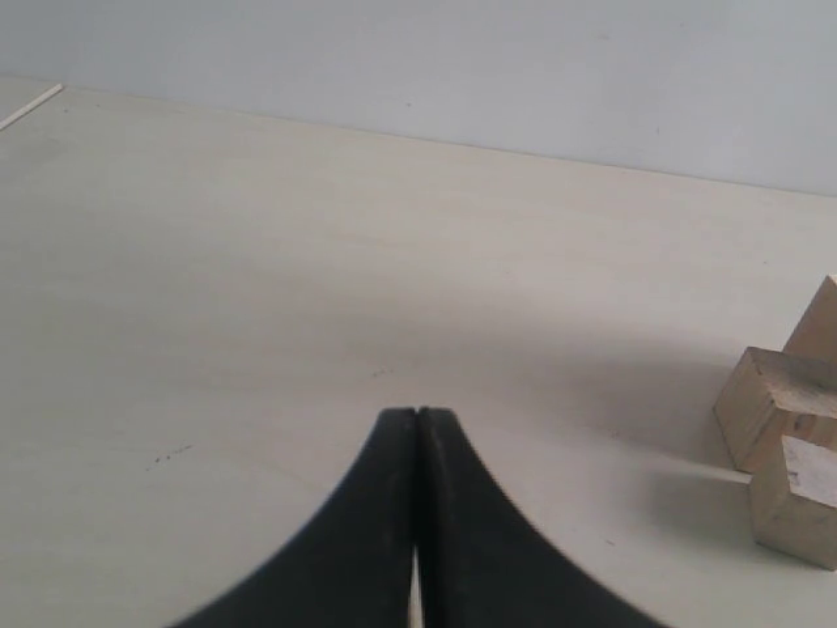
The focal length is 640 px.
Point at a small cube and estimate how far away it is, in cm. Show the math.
Location: (794, 484)
Edges: (793, 438), (793, 555)
Size in the image = 555 - 438 = 117 px
Real size: about 5.5 cm
Distance = focal length * real size / size in the image = 640 * 5.5 / 117 = 30.1 cm
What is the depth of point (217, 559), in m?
0.280
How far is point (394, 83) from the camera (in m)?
0.653
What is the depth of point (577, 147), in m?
0.684
